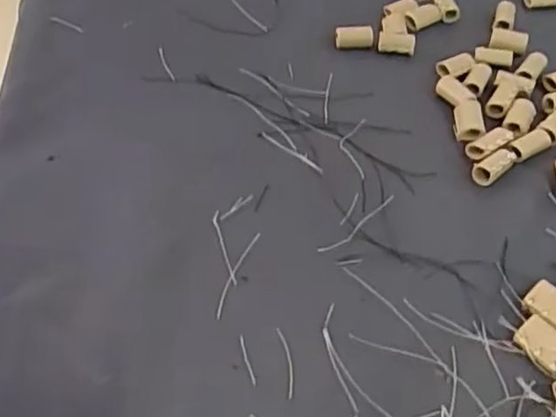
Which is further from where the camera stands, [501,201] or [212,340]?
[501,201]

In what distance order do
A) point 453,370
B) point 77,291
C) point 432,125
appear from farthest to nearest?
point 432,125, point 77,291, point 453,370

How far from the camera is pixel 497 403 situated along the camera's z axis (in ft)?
0.727

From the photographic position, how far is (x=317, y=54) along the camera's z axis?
362 mm

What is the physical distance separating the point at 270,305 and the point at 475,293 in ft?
0.258

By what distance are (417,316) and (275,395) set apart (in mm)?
59

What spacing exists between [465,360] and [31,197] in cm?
18.8

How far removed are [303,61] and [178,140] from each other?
89 millimetres

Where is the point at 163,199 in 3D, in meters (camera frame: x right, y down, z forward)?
(-0.049, -0.004, 0.283)

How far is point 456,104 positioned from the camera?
1.051 feet

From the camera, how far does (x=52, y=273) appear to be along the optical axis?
0.838 feet

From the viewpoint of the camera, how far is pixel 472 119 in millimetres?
310

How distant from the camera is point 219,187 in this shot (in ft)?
0.939

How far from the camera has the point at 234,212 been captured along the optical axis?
0.275 meters

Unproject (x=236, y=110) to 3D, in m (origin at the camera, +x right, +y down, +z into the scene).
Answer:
(-0.021, -0.050, 0.328)

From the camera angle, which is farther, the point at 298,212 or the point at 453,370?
the point at 298,212

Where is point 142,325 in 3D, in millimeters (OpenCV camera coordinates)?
(-49, 42, 241)

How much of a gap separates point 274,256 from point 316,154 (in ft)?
0.206

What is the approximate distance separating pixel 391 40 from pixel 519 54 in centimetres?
7.2

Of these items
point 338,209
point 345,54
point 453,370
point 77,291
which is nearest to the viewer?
point 453,370

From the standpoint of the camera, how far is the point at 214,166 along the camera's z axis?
299 millimetres

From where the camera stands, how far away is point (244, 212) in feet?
0.903

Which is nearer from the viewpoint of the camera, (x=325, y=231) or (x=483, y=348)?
(x=483, y=348)
